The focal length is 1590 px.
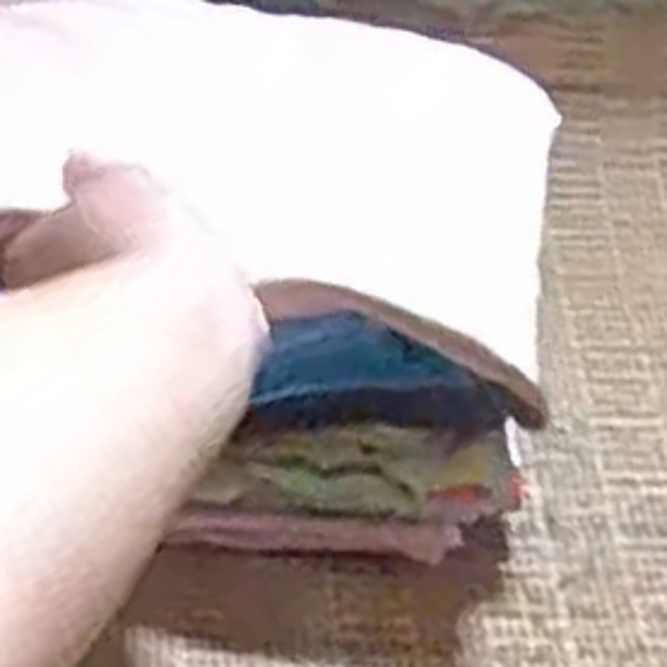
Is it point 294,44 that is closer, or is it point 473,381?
point 473,381

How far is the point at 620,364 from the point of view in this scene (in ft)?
2.244

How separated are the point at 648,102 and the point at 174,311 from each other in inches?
16.03

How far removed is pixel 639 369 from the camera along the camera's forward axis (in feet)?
2.240

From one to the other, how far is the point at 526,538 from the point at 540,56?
0.832 feet

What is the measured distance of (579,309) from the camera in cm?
70.6

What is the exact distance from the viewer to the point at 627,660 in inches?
22.80

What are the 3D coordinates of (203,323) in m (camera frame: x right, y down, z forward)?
(-0.035, -0.003, 0.430)

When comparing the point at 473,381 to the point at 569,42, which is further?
the point at 569,42

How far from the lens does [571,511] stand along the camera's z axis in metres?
0.627

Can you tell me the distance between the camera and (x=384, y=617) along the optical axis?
1.927 feet

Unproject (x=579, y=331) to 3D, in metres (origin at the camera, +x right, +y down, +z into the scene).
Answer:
(0.104, -0.002, 0.698)

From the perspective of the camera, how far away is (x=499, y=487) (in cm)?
58.2

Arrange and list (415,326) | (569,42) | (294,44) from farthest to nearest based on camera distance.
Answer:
(569,42) > (294,44) > (415,326)

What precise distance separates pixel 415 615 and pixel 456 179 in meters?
0.160

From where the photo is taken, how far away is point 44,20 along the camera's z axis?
0.629 metres

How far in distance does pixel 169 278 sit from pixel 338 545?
18.9 centimetres

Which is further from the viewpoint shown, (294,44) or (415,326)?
(294,44)

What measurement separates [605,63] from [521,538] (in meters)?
0.259

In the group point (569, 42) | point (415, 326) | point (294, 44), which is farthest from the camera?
point (569, 42)

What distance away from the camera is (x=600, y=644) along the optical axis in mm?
583

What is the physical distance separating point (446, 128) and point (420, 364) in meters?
0.114

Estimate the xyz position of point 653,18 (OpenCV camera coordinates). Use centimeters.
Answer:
(15.1, -15.0, 76.5)
